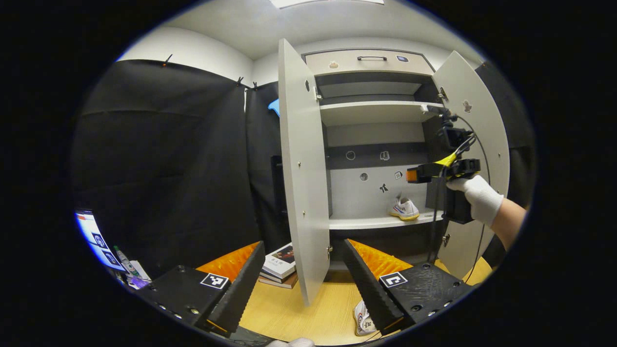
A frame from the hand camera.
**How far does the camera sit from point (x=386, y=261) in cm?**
8.8

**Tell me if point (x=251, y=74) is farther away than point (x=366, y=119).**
Yes

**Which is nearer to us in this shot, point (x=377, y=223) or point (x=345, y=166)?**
point (x=377, y=223)

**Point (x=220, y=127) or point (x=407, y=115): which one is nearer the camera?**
point (x=407, y=115)

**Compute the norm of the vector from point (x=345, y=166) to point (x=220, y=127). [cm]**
73.8

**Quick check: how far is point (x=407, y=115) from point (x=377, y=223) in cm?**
47.2

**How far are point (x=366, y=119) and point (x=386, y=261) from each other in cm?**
61.7

